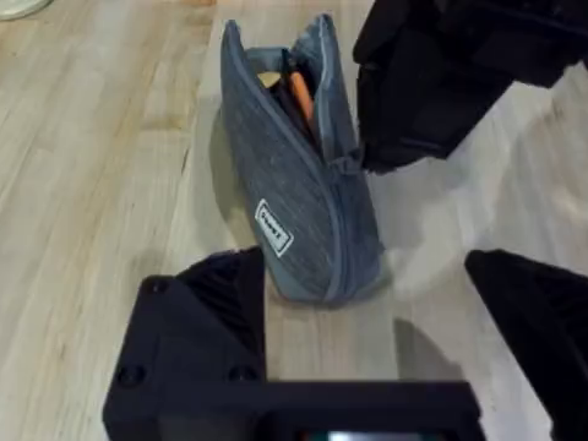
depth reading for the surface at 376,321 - 31.7 cm.
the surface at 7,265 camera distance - 32.0 cm.
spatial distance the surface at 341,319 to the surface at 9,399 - 22.4 cm.
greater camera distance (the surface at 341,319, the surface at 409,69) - The surface at 341,319.
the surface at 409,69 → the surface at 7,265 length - 30.6 cm.
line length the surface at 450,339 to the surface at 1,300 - 31.7 cm.
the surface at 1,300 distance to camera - 30.6 cm.
